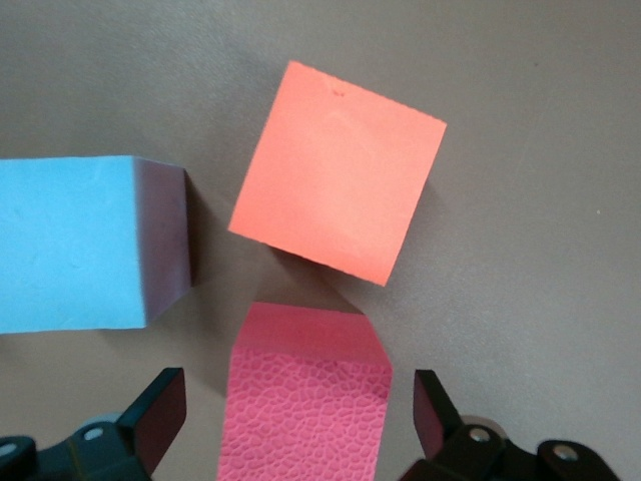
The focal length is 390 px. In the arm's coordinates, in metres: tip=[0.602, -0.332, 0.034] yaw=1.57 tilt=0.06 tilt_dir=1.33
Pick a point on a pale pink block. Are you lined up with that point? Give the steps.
Pale pink block: at (310, 371)
Spot straight below the gripper: (299, 391)
Gap right in the picture: about 0.005 m
Gap up in the picture: about 0.019 m
Picture right, in the arm's axes = (cos(yaw), sin(yaw)) = (cos(1.57), sin(1.57)) = (0.001, 1.000)
Picture up, in the arm's axes = (-sin(yaw), cos(yaw)) = (-1.000, 0.001)
Move = gap right * picture right + gap up * picture up = 0.005 * (0.001, 1.000) + 0.019 * (-1.000, 0.001) = (-0.019, 0.005) m
Target = tip + move = (0.602, -0.332) + (-0.019, 0.005) = (0.583, -0.327) m
Distance to move = sqrt((-0.019)^2 + 0.005^2) = 0.01965 m
Lined up (within 0.02 m)? 0.01965 < 0.02, so yes
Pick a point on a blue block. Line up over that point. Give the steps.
Blue block: at (94, 251)
Spot straight below the gripper: (299, 391)
Gap right in the picture: about -0.069 m
Gap up in the picture: about 0.064 m
Picture right, in the arm's axes = (cos(yaw), sin(yaw)) = (cos(1.57), sin(1.57)) = (0.001, 1.000)
Picture up, in the arm's axes = (-sin(yaw), cos(yaw)) = (-1.000, 0.001)
Move = gap right * picture right + gap up * picture up = -0.069 * (0.001, 1.000) + 0.064 * (-1.000, 0.001) = (-0.064, -0.069) m
Target = tip + move = (0.602, -0.332) + (-0.064, -0.069) = (0.538, -0.401) m
Distance to move = sqrt((-0.064)^2 + (-0.069)^2) = 0.094 m
Already lined up (within 0.02 m)? 0.094 >= 0.02, so no
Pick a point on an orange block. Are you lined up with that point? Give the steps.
Orange block: at (342, 164)
Spot straight below the gripper: (299, 391)
Gap right in the picture: about 0.018 m
Gap up in the picture: about 0.092 m
Picture right, in the arm's axes = (cos(yaw), sin(yaw)) = (cos(1.57), sin(1.57)) = (0.001, 1.000)
Picture up, in the arm's axes = (-sin(yaw), cos(yaw)) = (-1.000, 0.001)
Move = gap right * picture right + gap up * picture up = 0.018 * (0.001, 1.000) + 0.092 * (-1.000, 0.001) = (-0.092, 0.018) m
Target = tip + move = (0.602, -0.332) + (-0.092, 0.018) = (0.510, -0.314) m
Distance to move = sqrt((-0.092)^2 + 0.018^2) = 0.094 m
Lined up (within 0.02 m)? 0.094 >= 0.02, so no
